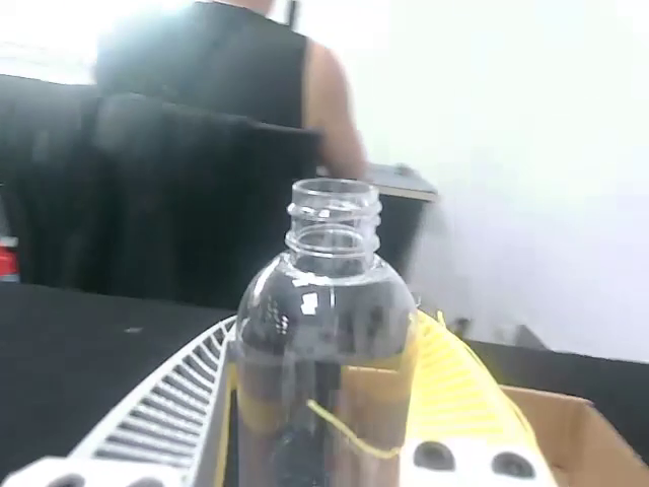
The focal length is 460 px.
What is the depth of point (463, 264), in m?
1.809
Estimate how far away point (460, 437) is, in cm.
8.0
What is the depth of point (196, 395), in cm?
9.2
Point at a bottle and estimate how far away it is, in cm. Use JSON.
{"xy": [326, 319], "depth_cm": 9.6}
